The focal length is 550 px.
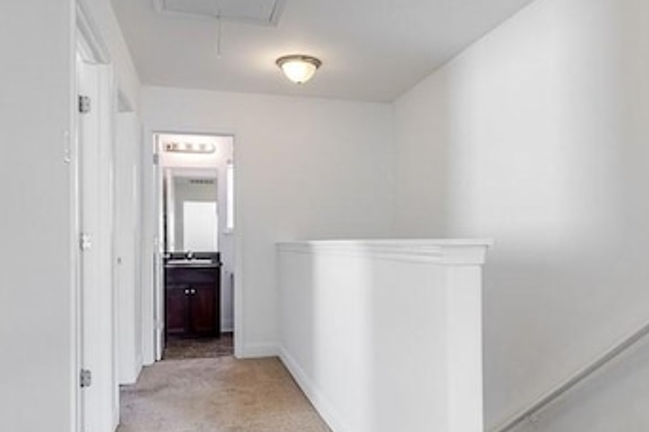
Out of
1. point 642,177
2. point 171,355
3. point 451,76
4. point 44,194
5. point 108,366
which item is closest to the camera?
point 44,194

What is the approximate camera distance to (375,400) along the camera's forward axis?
216 cm

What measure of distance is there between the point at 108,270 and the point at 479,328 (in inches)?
76.3

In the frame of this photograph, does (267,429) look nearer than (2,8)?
No

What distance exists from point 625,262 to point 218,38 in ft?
9.06

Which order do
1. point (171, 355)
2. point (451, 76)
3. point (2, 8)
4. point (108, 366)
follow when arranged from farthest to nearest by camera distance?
point (171, 355), point (451, 76), point (108, 366), point (2, 8)

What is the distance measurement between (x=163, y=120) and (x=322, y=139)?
4.52 ft

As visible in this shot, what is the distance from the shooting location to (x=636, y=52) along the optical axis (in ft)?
7.60

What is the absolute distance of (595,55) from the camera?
2548 mm

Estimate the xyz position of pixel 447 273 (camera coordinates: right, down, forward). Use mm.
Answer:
(347, 165, 1508)

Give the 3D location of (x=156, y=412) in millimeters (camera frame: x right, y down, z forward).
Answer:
(-991, 1167, 3196)

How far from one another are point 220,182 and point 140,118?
6.60 ft

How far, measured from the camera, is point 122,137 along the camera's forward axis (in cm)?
382

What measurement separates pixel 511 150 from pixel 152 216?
9.58 ft

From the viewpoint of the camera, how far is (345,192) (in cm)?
512

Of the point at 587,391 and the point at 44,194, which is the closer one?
the point at 44,194

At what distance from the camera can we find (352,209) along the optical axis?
513cm

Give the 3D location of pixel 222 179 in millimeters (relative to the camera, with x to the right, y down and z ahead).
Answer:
(-1186, -410, 6573)

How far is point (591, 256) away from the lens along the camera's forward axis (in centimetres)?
248

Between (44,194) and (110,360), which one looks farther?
(110,360)

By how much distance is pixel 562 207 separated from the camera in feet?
8.89

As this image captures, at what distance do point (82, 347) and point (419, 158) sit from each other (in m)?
2.98

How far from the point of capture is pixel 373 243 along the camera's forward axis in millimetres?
2181
